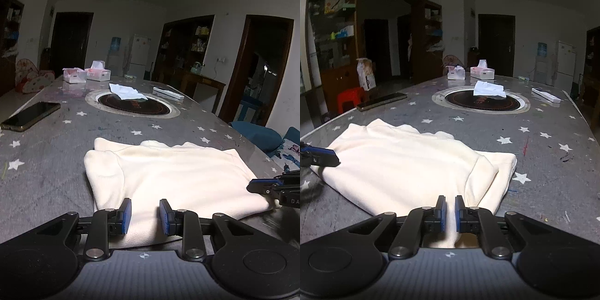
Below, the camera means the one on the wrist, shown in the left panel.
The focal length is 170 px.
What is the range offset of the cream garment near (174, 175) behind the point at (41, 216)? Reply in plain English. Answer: Around 7.0 cm deeper.
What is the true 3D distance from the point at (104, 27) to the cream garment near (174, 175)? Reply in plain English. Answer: ~496.2 cm
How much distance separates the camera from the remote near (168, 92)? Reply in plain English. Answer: It's about 76.9 cm away.
